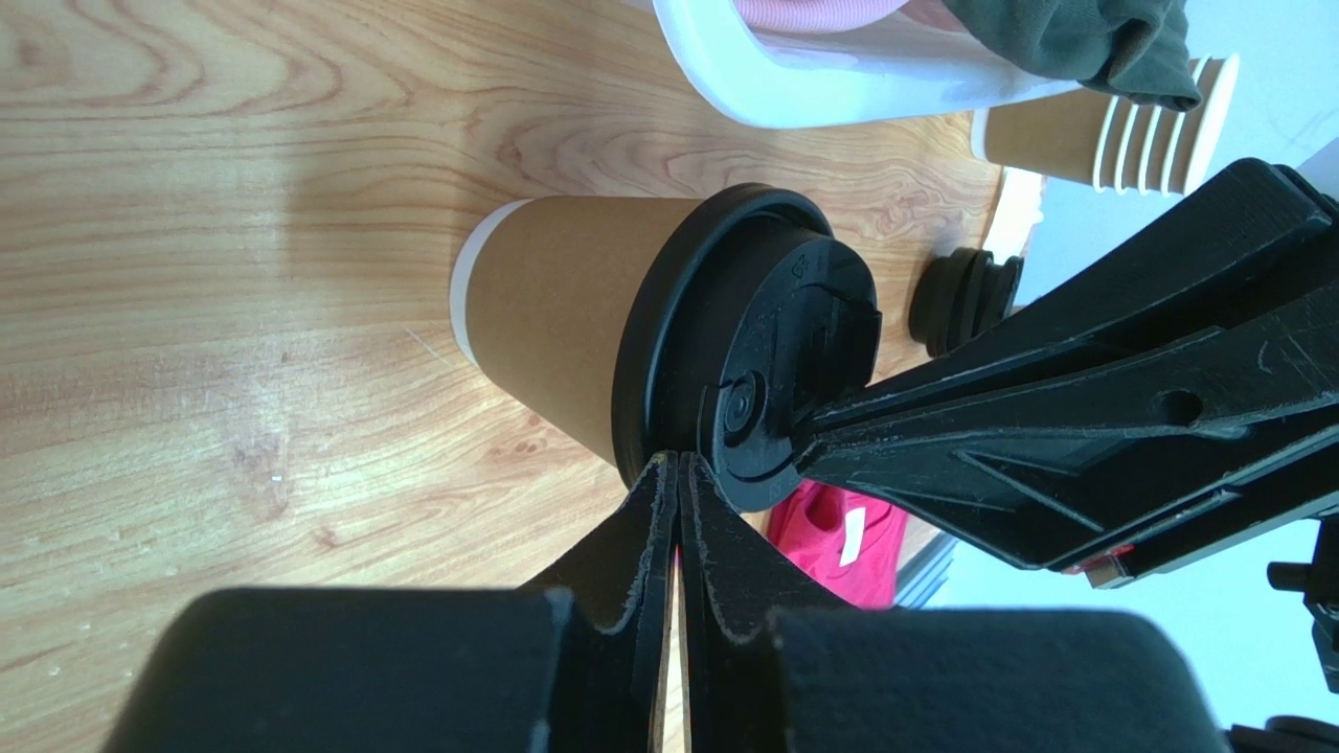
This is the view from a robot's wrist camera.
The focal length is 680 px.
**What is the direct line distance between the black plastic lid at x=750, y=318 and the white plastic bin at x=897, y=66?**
Around 71 mm, point to point.

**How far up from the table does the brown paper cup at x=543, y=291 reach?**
It stands 75 mm high.

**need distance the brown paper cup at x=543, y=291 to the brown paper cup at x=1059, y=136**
440 mm or so.

